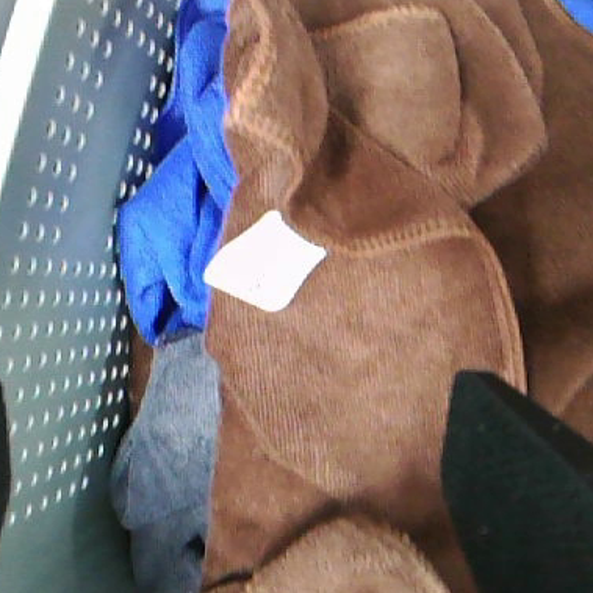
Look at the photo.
**What distance separates the blue cloth at pixel [172, 221] from the camera? No need to be exact. Answer in a sentence.**
The distance from the camera to the blue cloth at pixel [172, 221] is 28cm.

**What direction, left or right, puts the gripper in line with the small white tag at pixel [266, 262]? Answer in a sentence.**
To reach the small white tag at pixel [266, 262], the hand has to go right.

**gap between jaw tips and the grey perforated basket at pixel [30, 312]? No need to be exact. Answer in a sentence.**
The Euclidean distance from the gripper fingertips to the grey perforated basket at pixel [30, 312] is 13cm.

**I need the approach-axis distance from the fingertips to the small white tag at pixel [266, 262]. No need to be exact. Answer in a sentence.**
The small white tag at pixel [266, 262] lies ahead of the gripper tips, along the gripper axis, by 11cm.

**Does the extended centerline of the gripper come within 4.7cm of the blue cloth at pixel [172, 221]? Return a boolean.**
true

